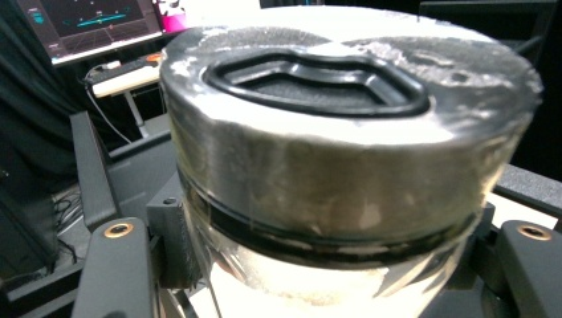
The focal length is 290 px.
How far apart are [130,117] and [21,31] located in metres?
0.626

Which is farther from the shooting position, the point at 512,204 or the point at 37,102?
the point at 37,102

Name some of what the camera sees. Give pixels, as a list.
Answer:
- jar (345,164)

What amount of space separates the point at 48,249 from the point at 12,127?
2.263ft

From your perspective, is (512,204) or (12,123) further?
(12,123)

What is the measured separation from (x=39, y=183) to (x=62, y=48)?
779 millimetres

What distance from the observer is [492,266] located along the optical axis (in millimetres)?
71

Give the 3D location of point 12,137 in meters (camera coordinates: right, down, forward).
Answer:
(-1.396, -0.116, 1.484)

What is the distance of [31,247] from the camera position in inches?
47.73

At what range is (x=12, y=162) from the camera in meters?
1.354

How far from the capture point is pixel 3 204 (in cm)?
110.1

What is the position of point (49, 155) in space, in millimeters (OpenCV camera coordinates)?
(-1323, -21, 1631)

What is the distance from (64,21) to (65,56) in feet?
0.508

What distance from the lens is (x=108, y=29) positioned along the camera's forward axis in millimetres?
1443

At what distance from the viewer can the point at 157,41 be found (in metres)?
1.624

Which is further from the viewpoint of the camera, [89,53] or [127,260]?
[89,53]

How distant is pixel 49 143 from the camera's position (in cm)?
161.2

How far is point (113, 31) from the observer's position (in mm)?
1460
